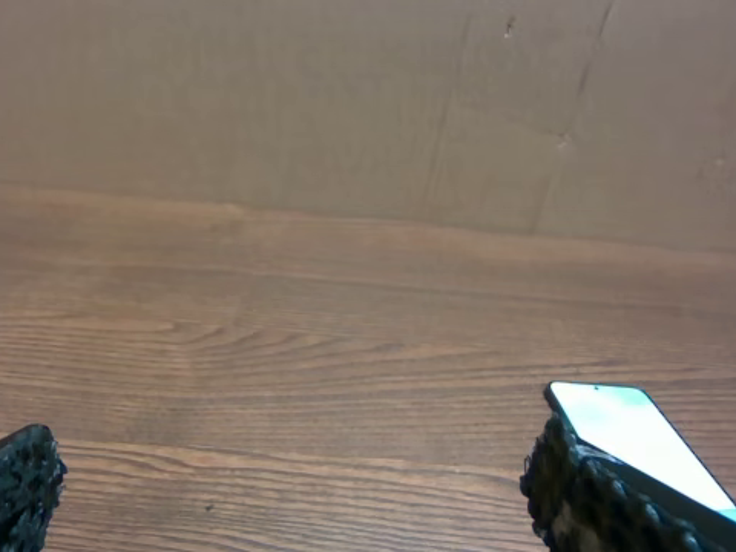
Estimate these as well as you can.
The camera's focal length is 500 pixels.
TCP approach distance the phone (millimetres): 194
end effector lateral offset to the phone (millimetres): right 219
